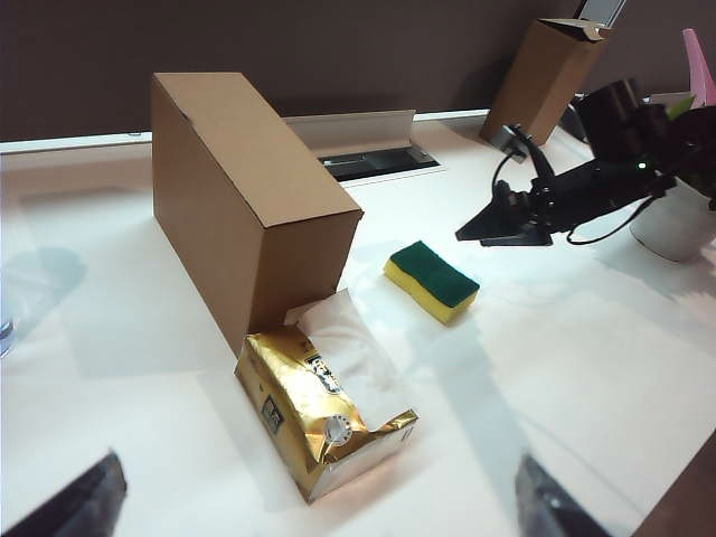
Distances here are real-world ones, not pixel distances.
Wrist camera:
**Question:** how far away is the spot at [215, 50] from the spot at [354, 90]
**Answer:** 25.7cm.

**Question:** Locate the tissue pack with one point.
**Answer:** [322, 408]

